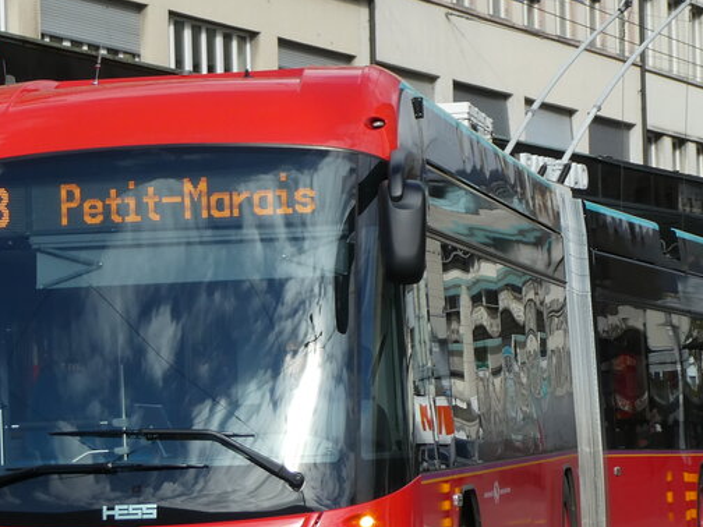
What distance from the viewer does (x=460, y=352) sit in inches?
502

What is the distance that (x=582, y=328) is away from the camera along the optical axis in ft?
57.3

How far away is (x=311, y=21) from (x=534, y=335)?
2333 centimetres

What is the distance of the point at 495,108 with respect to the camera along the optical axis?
45.5 metres

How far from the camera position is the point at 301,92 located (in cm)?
1139

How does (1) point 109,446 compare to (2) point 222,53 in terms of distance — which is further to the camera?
(2) point 222,53

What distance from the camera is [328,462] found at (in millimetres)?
10732

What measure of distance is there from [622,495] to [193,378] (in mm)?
8136

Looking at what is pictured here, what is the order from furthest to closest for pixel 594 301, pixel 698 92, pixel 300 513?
pixel 698 92 > pixel 594 301 > pixel 300 513

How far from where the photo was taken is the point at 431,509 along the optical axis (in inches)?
457

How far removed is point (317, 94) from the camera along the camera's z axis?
1136cm

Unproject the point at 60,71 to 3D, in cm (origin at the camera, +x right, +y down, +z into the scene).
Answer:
(-326, -215, 2669)

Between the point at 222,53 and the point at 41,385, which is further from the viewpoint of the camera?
the point at 222,53

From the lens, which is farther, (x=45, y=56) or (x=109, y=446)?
(x=45, y=56)

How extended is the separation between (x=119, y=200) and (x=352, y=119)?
45.7 inches

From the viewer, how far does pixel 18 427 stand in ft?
35.6

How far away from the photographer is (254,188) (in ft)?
36.5

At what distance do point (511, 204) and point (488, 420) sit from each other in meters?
1.92

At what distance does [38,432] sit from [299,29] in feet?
89.7

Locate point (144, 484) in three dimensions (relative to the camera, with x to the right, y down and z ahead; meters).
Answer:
(-0.93, 0.99, 10.70)

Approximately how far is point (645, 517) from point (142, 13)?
53.7 ft

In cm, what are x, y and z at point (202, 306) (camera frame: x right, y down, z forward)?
(-68, 19, 1091)

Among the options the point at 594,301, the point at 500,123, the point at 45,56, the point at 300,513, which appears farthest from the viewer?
the point at 500,123
